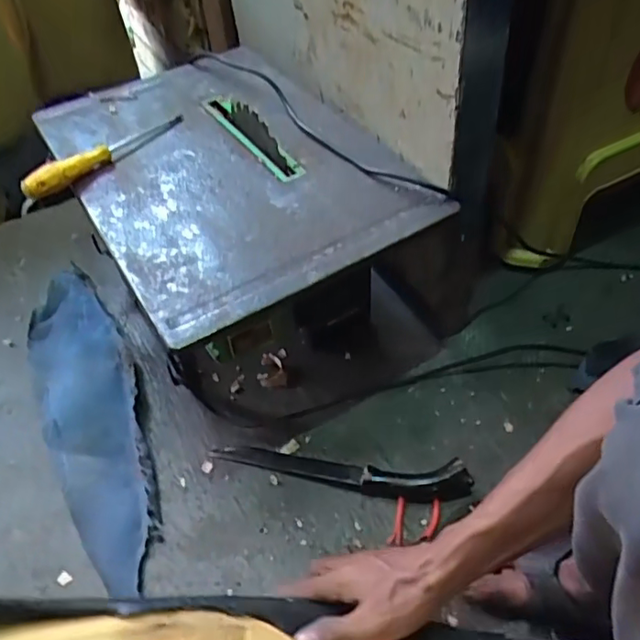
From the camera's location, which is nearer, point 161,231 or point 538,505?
point 538,505

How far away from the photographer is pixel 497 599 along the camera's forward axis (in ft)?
1.80

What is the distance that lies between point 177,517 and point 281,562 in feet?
0.42

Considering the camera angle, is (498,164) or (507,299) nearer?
(498,164)

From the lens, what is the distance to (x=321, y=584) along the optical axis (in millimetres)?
479

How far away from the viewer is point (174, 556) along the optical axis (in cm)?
60.9

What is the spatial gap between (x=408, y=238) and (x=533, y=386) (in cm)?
28.7

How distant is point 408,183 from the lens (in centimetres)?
60.6

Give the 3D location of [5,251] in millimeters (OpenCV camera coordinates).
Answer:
(-508, -111, 927)

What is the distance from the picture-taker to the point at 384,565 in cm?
45.7

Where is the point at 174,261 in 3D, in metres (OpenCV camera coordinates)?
(-0.142, -0.057, 0.558)

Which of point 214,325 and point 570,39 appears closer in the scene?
point 214,325

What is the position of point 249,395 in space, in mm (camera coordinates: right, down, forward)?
(-91, 98, 740)

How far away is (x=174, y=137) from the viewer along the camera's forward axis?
2.277 ft

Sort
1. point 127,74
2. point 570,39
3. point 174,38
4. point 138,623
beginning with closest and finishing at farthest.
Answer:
1. point 138,623
2. point 570,39
3. point 174,38
4. point 127,74

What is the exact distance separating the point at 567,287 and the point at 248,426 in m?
0.50

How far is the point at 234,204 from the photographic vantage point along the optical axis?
2.001ft

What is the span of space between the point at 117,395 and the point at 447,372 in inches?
16.63

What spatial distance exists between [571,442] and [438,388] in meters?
0.31

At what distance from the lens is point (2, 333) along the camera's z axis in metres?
0.82

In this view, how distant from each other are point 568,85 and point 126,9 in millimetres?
1080

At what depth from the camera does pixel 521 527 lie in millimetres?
432

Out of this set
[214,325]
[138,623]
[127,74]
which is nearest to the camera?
[138,623]
